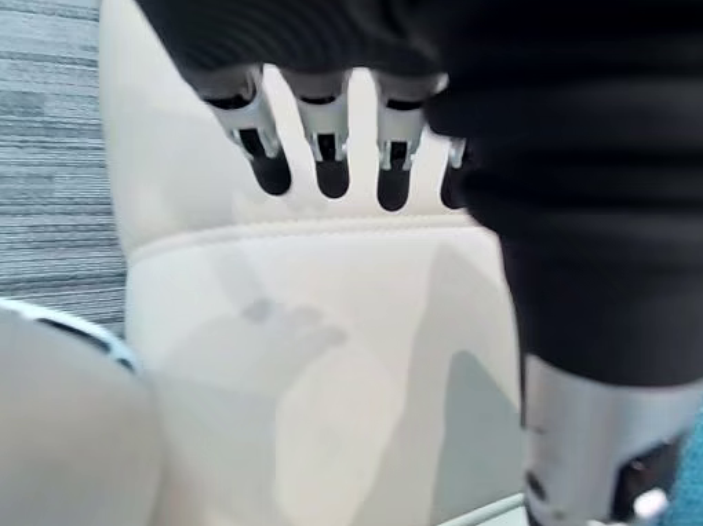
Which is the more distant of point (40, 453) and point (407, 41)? point (40, 453)
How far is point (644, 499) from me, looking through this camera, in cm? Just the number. 6
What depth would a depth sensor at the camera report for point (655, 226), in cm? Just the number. 5
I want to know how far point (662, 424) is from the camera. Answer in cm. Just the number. 6
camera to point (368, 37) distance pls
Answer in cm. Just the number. 7
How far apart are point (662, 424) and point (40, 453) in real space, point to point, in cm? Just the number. 17
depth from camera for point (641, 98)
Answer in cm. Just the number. 4
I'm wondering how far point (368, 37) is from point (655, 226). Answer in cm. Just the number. 5
